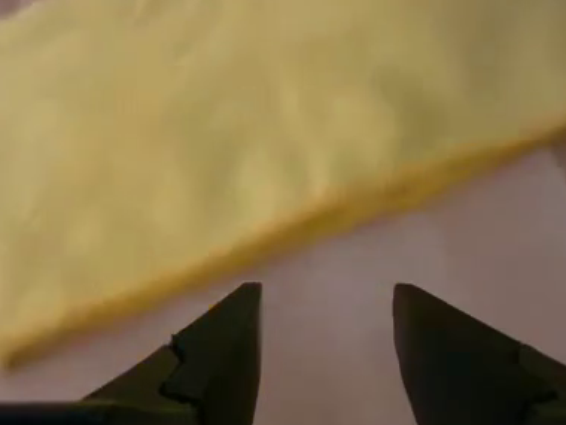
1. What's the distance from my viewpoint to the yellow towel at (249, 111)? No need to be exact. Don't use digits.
One hundred eighty-four millimetres.
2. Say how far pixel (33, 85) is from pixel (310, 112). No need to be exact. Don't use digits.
One hundred eighteen millimetres.
